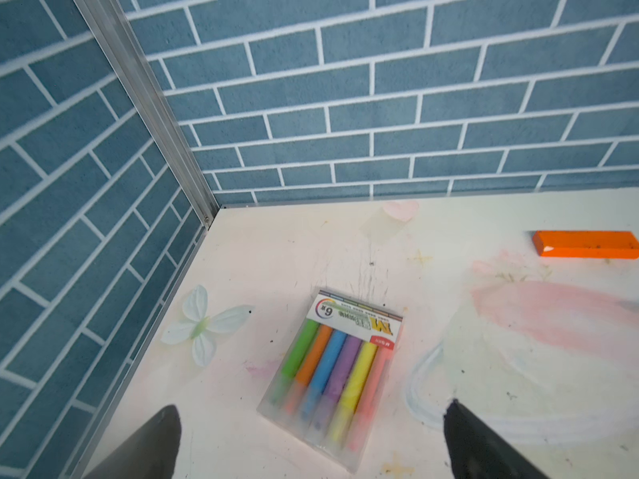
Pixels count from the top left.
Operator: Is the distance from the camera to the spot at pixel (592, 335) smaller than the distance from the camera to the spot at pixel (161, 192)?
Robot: Yes.
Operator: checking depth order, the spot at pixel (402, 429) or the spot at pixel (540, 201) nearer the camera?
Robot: The spot at pixel (402, 429).
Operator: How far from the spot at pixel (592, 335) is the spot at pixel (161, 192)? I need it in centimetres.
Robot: 57.0 centimetres.
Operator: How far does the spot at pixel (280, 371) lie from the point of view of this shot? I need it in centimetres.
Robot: 26.7 centimetres.
